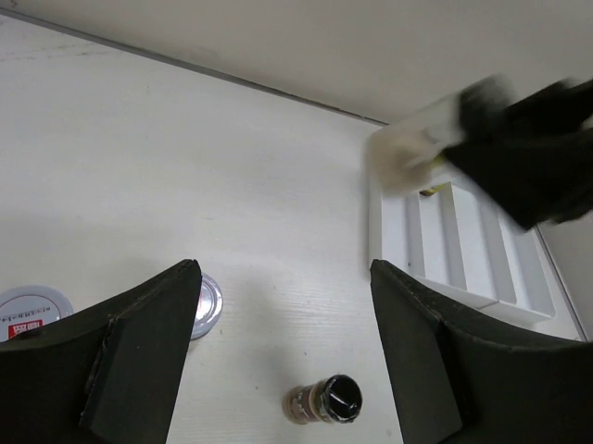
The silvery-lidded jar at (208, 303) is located 202 mm from the end effector's fingertips.
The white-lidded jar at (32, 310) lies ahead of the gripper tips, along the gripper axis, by 41 mm.
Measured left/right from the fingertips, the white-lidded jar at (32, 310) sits 196 mm left.
